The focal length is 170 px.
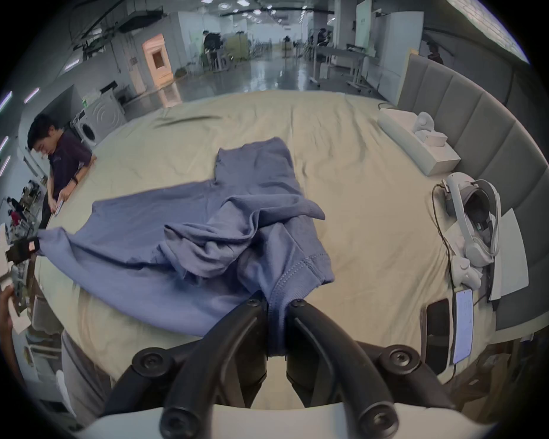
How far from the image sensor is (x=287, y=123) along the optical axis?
469 millimetres

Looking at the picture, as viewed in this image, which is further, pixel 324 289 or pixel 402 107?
pixel 402 107

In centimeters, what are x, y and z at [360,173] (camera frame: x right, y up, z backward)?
(19.9, 10.7, -34.8)

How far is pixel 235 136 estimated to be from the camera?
0.440m

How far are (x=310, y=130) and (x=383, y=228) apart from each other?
1.110 ft

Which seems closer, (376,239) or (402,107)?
(376,239)

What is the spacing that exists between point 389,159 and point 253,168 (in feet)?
1.198

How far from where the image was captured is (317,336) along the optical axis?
6.0 cm

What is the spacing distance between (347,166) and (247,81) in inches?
137.77

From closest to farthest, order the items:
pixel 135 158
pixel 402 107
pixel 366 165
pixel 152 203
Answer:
pixel 152 203
pixel 366 165
pixel 135 158
pixel 402 107

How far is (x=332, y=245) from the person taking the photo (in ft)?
0.868

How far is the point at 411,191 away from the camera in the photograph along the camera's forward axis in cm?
31.9

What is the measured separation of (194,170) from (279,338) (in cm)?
39.9

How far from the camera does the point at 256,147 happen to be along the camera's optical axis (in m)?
0.382

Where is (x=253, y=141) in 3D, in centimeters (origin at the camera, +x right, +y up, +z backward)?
(-5.5, 20.8, -41.9)

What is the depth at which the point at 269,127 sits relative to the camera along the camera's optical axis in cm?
46.0

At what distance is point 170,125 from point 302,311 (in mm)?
785

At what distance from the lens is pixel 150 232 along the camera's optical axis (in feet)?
0.882

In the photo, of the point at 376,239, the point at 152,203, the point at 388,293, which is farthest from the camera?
the point at 152,203

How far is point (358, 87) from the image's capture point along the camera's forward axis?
85.21 inches

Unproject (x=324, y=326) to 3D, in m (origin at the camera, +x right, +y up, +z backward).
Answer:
(0.023, -0.049, -0.066)

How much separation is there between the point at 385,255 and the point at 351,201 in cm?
12.4

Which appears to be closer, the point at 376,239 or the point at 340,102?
the point at 376,239
